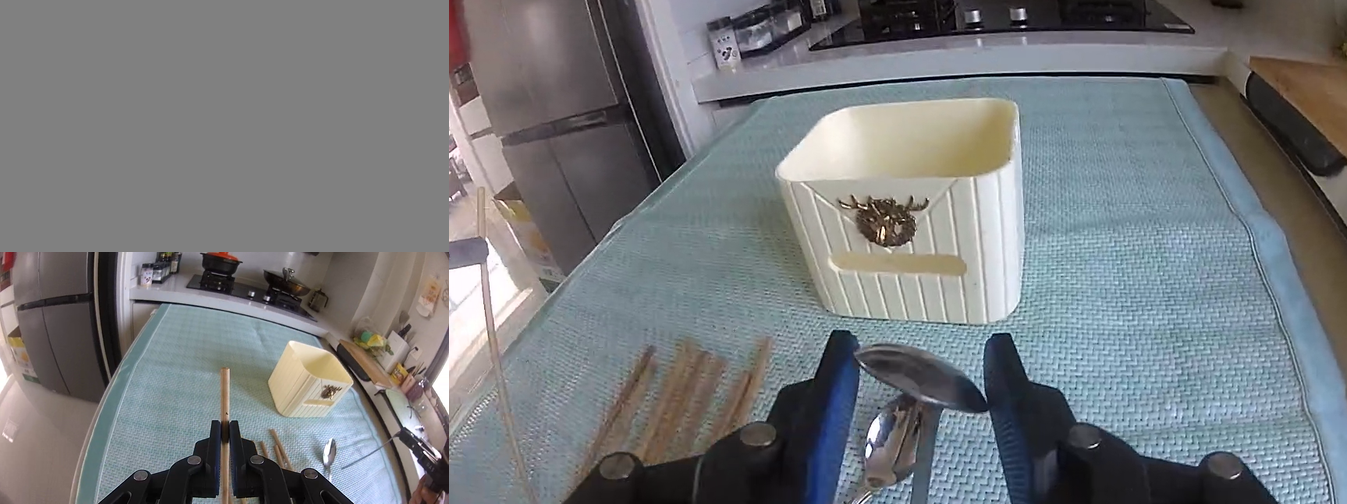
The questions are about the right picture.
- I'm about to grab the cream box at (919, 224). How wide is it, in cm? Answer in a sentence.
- The physical width of the cream box at (919, 224) comes out to 15.4 cm.
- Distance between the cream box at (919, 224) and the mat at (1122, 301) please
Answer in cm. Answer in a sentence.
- The Euclidean distance from the cream box at (919, 224) to the mat at (1122, 301) measures 16.9 cm.
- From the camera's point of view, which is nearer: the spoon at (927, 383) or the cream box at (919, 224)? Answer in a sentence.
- The spoon at (927, 383) and the cream box at (919, 224) differ in depth, and the closer of them is the spoon.
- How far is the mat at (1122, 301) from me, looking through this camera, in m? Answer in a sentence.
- In camera coordinates, the mat at (1122, 301) has a depth of 0.335 m.
